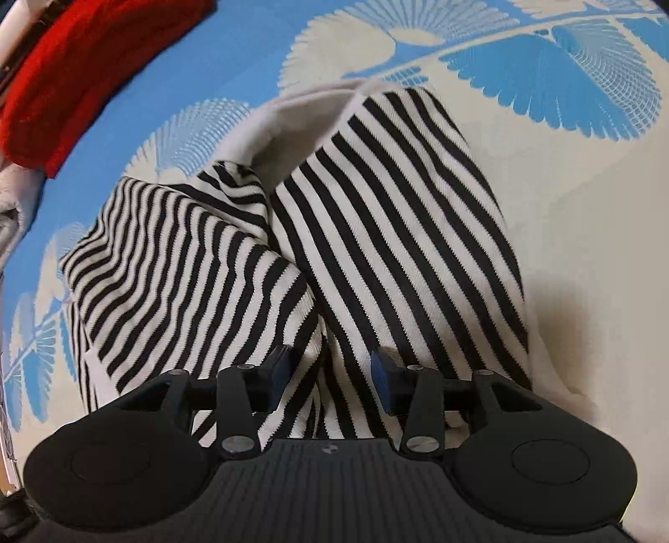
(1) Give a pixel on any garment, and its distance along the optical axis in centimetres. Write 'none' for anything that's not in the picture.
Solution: (376, 208), 18.8 cm
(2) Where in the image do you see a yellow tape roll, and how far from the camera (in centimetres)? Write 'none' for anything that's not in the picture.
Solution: none
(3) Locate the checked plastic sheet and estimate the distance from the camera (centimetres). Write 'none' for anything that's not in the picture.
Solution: none
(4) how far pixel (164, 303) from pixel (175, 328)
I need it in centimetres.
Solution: roughly 1.9 cm
